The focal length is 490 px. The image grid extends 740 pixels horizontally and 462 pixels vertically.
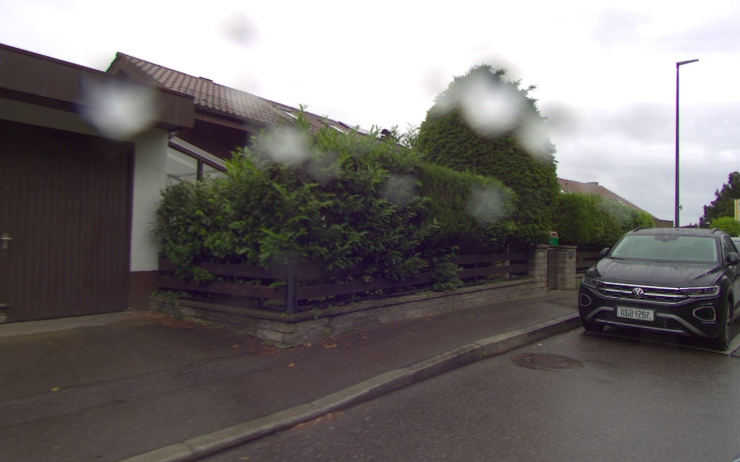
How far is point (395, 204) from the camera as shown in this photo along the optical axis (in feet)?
22.6

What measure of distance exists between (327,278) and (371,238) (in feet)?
2.71

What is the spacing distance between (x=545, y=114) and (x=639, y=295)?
16.0 feet

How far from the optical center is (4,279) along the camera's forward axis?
549 centimetres

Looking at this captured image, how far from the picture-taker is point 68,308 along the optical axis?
6048 millimetres

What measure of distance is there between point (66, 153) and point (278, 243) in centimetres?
296

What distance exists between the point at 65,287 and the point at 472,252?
21.1 ft

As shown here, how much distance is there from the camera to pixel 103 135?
6349mm

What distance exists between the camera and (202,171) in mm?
7897

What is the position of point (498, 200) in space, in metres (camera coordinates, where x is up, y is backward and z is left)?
(0.51, -8.64, -2.22)

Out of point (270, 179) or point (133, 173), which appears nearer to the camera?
point (270, 179)

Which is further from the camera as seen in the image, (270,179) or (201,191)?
(201,191)

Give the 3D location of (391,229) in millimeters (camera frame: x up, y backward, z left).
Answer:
(26, -6983, -306)

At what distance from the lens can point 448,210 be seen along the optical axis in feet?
25.5

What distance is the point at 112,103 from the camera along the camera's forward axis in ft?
19.2

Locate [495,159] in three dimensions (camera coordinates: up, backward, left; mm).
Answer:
(1298, -9362, -2355)

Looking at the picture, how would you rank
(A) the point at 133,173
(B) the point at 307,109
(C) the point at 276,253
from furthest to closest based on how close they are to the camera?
(A) the point at 133,173
(B) the point at 307,109
(C) the point at 276,253

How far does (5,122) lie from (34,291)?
192 centimetres

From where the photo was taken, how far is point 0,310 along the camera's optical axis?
5441 mm

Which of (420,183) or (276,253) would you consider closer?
(276,253)

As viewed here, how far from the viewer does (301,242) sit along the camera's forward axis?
593 centimetres

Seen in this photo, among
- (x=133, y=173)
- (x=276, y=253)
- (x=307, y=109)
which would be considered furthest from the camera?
(x=133, y=173)

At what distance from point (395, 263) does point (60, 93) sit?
4.68 meters
